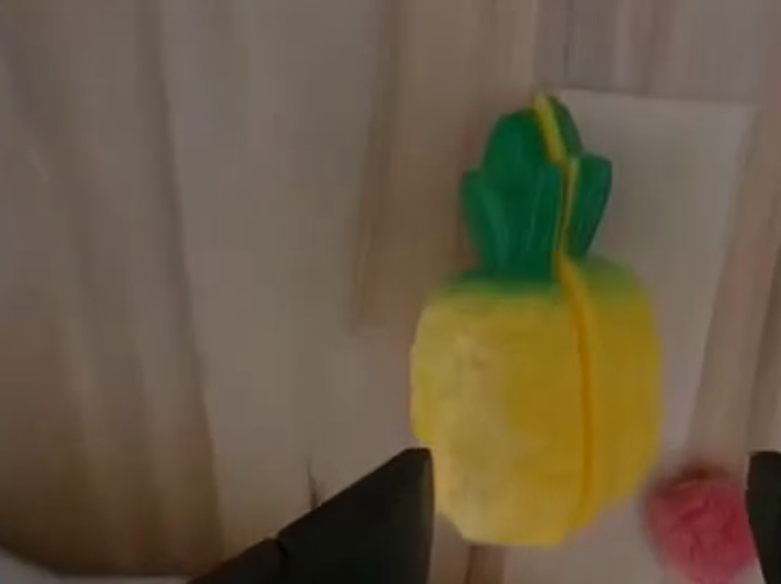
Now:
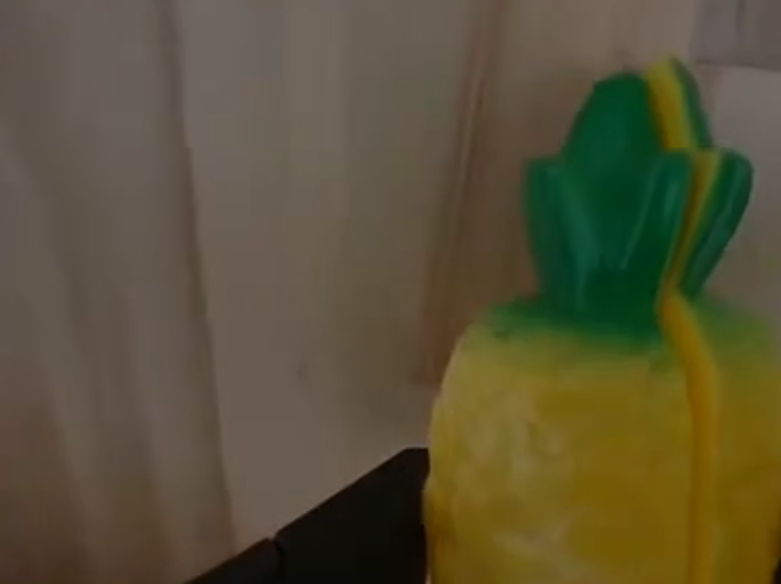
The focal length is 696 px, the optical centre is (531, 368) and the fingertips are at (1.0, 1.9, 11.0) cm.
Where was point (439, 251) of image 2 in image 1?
[362, 239]
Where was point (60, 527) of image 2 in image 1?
[76, 468]
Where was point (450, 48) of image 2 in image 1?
[360, 88]
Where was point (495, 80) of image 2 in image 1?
[394, 110]
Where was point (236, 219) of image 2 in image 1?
[210, 221]
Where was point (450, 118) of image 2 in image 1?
[364, 140]
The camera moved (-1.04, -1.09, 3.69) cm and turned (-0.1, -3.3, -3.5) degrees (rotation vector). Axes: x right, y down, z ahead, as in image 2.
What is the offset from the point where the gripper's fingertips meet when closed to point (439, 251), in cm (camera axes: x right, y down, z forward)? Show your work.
In image 1: (362, 239)
Lens distortion: small
Without the rotation = (362, 239) rotated by (0.1, 3.3, 3.5) degrees = (412, 231)
Disparity in x = 412 - 439 = -27 px
Pixels from centre = 412 - 531 = -119 px
Depth = (focal length × move right - pixels from centre × move ahead) / disparity = (696 × (-1.04) - (-119) × 3.69) / (-27) = (-723.84 - (-439.11)) / (-27) = -284.73 / (-27) = 10.5 cm
Right of the camera = (x - centre x) × depth / focal length = (439 - 531) × 10.5 / 696 = -1.4 cm
Down from the camera = (y - centre y) × depth / focal length = (251 - 368) × 10.5 / 696 = -1.8 cm
From the fingertips = (right, down, depth) - fingertips = (-1.4, -1.8, 10.5) - (1.0, 1.9, 11.0) = (-2.4, -3.7, -0.5) cm
Is that point where the fingertips would close? no
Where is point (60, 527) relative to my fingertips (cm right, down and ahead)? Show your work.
In image 1: (76, 468)
Lens distortion: small
Without the rotation = (76, 468) rotated by (0.1, 3.3, 3.5) degrees = (126, 438)
Disparity in y = 438 - 527 = -89 px
Pixels from centre = 438 - 368 = 70 px
Depth = (focal length × move down - pixels from centre × move ahead) / disparity = (696 × (-1.09) - 70 × 3.69) / (-89) = (-758.64 - 258.3) / (-89) = -1016.94 / (-89) = 11.4 cm
Right of the camera = (x - centre x) × depth / focal length = (60 - 531) × 11.4 / 696 = -7.7 cm
Down from the camera = (y - centre y) × depth / focal length = (527 - 368) × 11.4 / 696 = 2.6 cm
From the fingertips = (right, down, depth) - fingertips = (-7.7, 2.6, 11.4) - (1.0, 1.9, 11.0) = (-8.7, 0.7, 0.4) cm
Is that point where the fingertips would close? no
